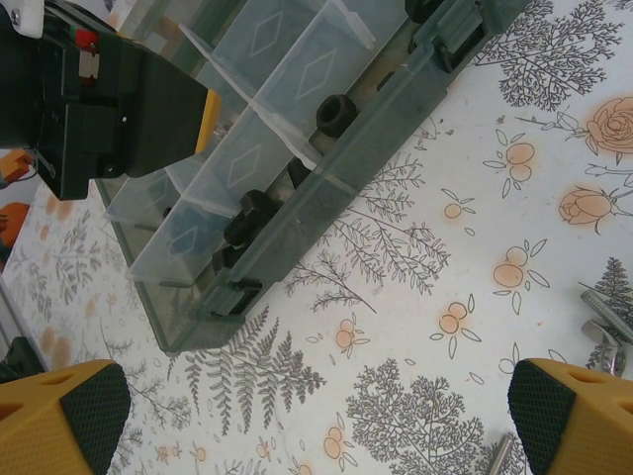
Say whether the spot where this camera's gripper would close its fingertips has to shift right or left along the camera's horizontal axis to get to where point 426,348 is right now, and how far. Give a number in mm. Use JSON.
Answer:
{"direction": "right", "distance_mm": 55}

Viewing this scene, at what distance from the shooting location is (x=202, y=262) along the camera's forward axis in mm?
296

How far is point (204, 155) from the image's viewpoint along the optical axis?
0.312m

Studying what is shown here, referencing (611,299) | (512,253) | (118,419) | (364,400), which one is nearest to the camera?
(118,419)

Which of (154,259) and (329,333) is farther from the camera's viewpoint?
(154,259)

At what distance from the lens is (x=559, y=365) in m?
0.086

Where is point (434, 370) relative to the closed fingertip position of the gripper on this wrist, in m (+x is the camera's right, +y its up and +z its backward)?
(0.058, -0.033, -0.101)

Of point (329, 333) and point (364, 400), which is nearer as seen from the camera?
point (364, 400)

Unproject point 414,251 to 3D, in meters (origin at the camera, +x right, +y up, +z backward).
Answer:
(0.053, -0.008, -0.213)

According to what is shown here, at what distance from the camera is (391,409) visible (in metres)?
0.203

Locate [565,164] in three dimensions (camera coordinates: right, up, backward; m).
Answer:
(0.116, 0.034, -0.181)

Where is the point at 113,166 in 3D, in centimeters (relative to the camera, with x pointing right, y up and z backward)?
(-9.7, 3.3, -18.4)

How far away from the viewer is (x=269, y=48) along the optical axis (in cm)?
27.8

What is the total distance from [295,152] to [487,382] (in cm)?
14.4

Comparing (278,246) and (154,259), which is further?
(154,259)

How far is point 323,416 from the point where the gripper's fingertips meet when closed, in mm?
147

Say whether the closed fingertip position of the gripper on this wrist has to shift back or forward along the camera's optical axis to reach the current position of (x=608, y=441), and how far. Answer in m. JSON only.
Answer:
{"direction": "back", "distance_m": 0.029}

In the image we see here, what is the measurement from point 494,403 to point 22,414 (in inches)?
7.02

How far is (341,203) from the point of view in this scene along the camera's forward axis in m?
0.232

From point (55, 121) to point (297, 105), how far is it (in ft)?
0.435

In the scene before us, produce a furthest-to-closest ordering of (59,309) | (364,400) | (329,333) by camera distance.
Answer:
(59,309)
(329,333)
(364,400)

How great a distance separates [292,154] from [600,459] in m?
0.234

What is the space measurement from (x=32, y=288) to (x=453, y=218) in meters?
0.510

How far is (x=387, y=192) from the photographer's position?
230mm

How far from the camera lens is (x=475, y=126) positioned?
0.209 metres

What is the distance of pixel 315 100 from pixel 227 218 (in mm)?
101

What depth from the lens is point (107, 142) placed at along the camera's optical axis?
6.26 inches
